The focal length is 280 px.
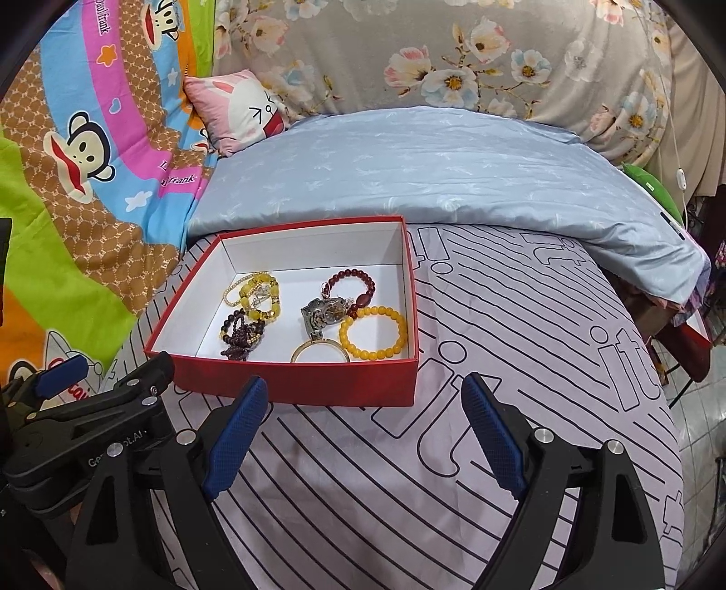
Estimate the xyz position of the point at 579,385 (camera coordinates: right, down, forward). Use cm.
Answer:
(19.5, 7.3, 19.3)

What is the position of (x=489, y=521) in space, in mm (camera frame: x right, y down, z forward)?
(86, 149, 137)

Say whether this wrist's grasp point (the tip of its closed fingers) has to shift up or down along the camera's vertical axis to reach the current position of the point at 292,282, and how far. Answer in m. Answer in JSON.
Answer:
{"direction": "up", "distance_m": 0.064}

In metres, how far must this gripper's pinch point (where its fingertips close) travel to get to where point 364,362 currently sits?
0.036

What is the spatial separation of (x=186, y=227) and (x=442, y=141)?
62.6 centimetres

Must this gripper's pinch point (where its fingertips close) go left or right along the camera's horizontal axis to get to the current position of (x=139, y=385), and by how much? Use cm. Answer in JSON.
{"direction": "left", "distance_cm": 10.0}

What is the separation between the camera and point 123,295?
33.4cm

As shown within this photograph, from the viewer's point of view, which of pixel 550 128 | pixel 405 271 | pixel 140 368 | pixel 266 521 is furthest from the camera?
pixel 550 128

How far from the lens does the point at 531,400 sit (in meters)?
0.196

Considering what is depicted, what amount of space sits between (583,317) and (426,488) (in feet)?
0.798

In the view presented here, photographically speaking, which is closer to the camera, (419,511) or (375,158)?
(419,511)

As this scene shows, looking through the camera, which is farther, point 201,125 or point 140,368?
point 201,125

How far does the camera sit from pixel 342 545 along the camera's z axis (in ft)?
0.455

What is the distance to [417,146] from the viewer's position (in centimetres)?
58.7

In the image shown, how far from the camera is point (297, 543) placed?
13.9 centimetres

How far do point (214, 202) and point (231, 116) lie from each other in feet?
1.607

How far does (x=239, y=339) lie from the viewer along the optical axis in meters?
0.254

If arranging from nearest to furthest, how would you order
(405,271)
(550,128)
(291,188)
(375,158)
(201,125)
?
1. (405,271)
2. (291,188)
3. (375,158)
4. (201,125)
5. (550,128)

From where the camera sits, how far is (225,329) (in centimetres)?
27.7

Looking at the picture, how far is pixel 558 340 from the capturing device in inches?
9.04

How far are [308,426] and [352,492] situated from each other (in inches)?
2.49

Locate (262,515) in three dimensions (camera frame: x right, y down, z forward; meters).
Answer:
(-0.075, 0.154, 0.154)

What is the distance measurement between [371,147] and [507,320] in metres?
0.529

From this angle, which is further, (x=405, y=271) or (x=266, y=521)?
(x=405, y=271)

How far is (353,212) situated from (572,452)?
1.244ft

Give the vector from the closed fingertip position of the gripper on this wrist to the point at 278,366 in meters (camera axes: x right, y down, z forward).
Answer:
(-0.056, 0.002, 0.041)

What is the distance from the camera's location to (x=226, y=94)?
2.107ft
